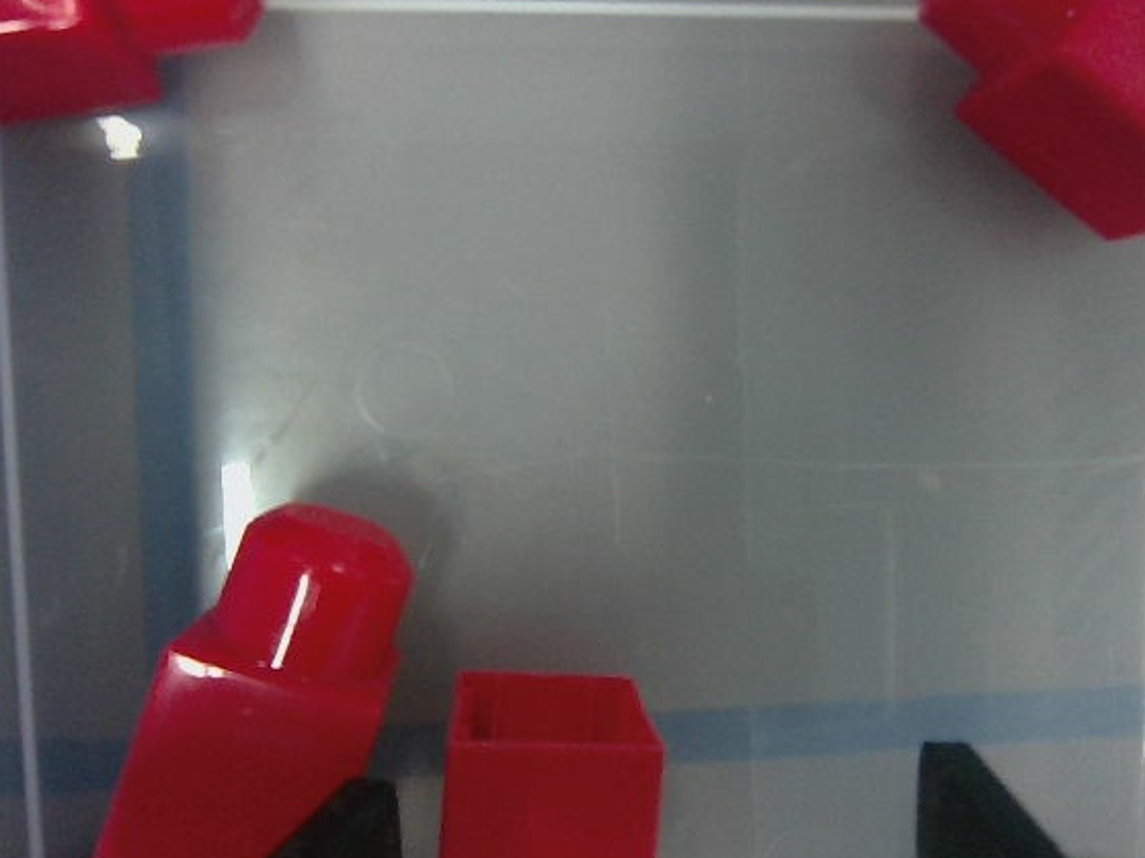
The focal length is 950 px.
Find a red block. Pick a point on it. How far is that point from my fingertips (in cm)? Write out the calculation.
Where the fingertips would meet: at (643, 774), depth ≈ 16.0 cm
Red block: at (544, 799), depth ≈ 13.4 cm
Forward = object depth − fingertip depth = 13.4 − 16.0 = -2.6 cm
Right of the fingertips ≈ -1.6 cm
Down from the fingertips ≈ -0.6 cm
Distance = √(forward² + right² + down²) = √((-2.6)² + (-1.6)² + (-0.6)²) = 3.1 cm
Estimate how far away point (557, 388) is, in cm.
17.1
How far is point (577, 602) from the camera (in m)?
0.174
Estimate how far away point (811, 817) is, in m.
0.181
